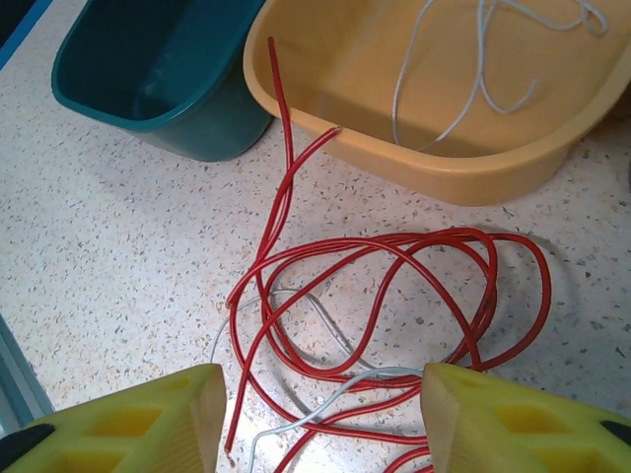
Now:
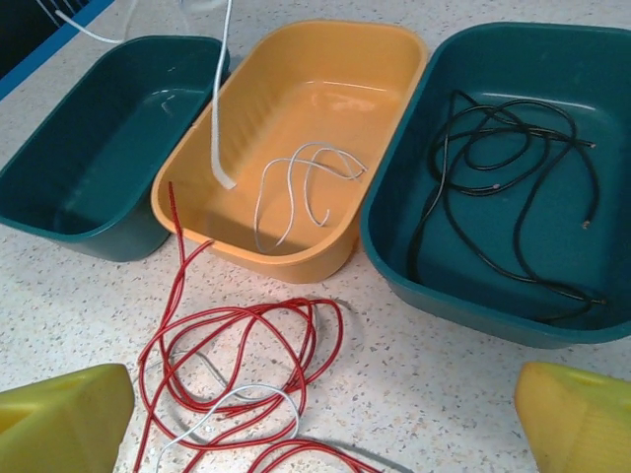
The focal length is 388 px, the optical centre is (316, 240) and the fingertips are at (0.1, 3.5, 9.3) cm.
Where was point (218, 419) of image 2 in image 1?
[335, 390]
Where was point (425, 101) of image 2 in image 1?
out of view
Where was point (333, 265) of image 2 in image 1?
[533, 180]
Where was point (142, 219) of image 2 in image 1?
[232, 100]
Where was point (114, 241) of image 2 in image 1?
[199, 132]
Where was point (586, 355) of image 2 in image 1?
out of view
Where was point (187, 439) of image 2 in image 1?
[293, 412]
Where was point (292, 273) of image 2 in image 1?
[459, 189]
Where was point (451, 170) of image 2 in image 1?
out of view
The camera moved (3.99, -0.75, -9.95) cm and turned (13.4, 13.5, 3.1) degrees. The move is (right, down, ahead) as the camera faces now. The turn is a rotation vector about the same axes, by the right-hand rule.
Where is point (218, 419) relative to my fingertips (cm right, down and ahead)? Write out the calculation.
In image 1: (335, 390)
Lens distortion: small
Corrected for the turn = (335, 390) rotated by (-13.4, -13.5, -3.1) degrees = (251, 512)
Parallax in y = 512 - 419 = 93 px
Pixels from centre = 512 - 240 = 272 px
Depth = (focal length · move down - pixels from centre · move ahead) / parallax = (388 · (-0.75) - 272 · (-9.95)) / 93 = (-291 - (-2706.4)) / 93 = 2415.4 / 93 = 26.0 cm
Right of the camera ≈ -6.7 cm
Down from the camera ≈ 12.1 cm
From the fingertips = (right, down, depth) - fingertips = (-6.7, 12.1, 26.0) - (0.1, 3.5, 9.3) = (-6.8, 8.6, 16.7) cm
Would the fingertips close on that exact spot? no
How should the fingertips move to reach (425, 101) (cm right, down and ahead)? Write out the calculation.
In image 1: out of view, so can't triangulate
Depth ≈ 29.6 cm
Right of the camera = (x - centre x) · depth / focal length = (425 - 316) · 29.6 / 388 = 8.3 cm
Down from the camera = (y - centre y) · depth / focal length = (101 - 240) · 29.6 / 388 = -10.6 cm
From the fingertips = (right, down, depth) - fingertips = (8.3, -10.6, 29.6) - (0.1, 3.5, 9.3) = (8.2, -14.1, 20.3) cm
Would the fingertips close on that exact spot? no
